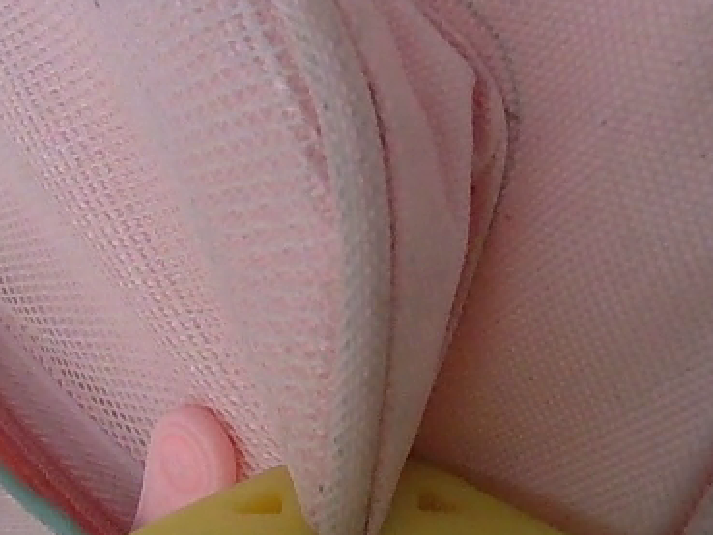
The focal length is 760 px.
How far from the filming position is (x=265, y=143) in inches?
2.87

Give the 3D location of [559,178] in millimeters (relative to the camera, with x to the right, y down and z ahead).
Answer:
(20, -9, 77)

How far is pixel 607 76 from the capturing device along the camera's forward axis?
73 millimetres

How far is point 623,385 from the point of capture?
0.078 m

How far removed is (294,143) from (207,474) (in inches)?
1.89

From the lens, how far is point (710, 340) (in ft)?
0.240

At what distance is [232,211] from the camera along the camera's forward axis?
0.260ft

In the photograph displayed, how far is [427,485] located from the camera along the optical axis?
0.277 ft

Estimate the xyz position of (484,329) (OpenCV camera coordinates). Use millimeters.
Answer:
(14, 7, 84)

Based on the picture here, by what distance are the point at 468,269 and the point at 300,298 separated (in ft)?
0.063

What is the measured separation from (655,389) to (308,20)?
0.049m

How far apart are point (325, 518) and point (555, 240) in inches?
1.44

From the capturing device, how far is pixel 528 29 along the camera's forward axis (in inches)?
3.02

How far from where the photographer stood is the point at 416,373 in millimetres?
77

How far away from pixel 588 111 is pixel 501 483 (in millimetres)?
42

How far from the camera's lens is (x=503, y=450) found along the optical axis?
86mm

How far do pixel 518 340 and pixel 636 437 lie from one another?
1.5 cm

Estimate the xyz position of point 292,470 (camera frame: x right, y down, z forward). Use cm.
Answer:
(-0.7, 2.1, 8.0)
